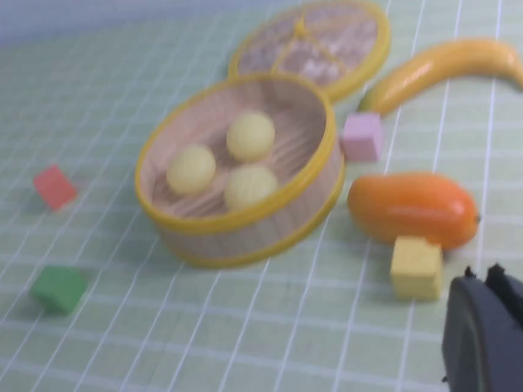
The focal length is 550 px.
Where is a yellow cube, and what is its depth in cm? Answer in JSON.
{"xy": [415, 267], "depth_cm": 41.8}
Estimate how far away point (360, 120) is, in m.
0.536
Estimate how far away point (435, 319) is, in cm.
42.0
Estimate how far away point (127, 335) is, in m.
0.511
